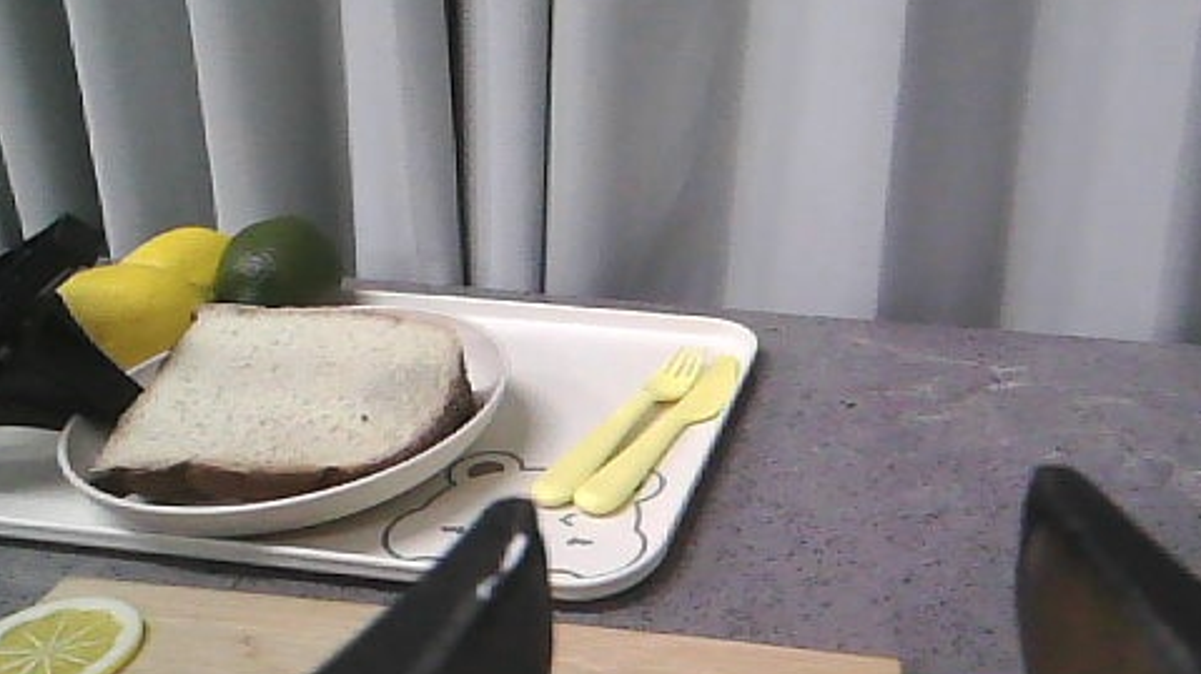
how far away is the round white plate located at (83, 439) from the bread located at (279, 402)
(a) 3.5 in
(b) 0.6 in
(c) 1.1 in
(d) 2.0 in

(a)

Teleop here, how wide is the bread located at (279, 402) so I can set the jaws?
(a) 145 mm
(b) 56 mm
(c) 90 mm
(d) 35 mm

(a)

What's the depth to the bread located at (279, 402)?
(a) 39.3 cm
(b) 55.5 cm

(b)

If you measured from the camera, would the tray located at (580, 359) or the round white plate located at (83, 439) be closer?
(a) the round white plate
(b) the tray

(a)

